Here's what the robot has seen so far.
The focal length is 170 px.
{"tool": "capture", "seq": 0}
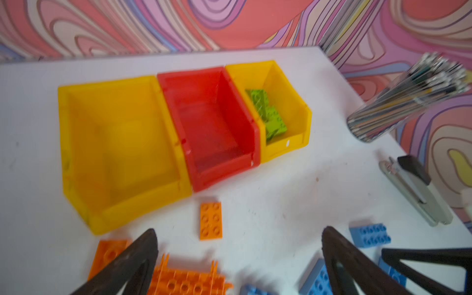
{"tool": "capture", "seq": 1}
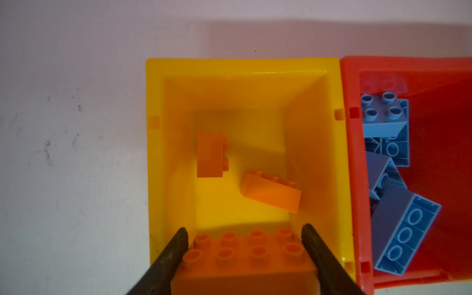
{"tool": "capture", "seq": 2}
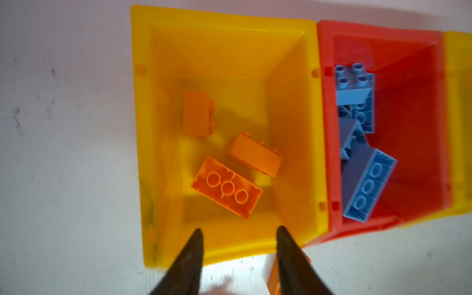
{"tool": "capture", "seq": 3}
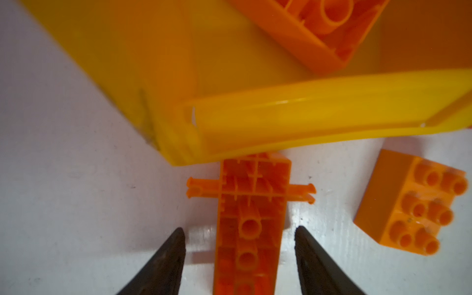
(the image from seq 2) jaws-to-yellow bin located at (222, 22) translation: 0.8 cm left, 10.5 cm up, 6.4 cm forward
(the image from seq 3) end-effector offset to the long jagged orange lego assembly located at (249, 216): 0.6 cm right, 3.0 cm up, 1.1 cm back
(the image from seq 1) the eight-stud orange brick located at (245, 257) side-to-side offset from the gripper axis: 0.4 cm right
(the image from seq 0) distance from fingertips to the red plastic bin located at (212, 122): 26.8 cm
